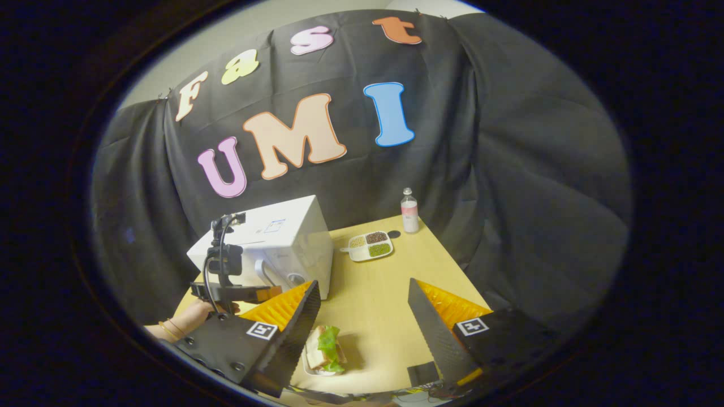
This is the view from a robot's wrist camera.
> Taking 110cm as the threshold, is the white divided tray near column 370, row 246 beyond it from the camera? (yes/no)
no
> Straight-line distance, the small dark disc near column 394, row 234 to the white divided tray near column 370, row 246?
~12.0cm
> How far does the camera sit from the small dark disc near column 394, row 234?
~70.1cm
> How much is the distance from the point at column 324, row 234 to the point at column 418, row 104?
~66.6cm
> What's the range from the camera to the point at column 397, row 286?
~46.3cm
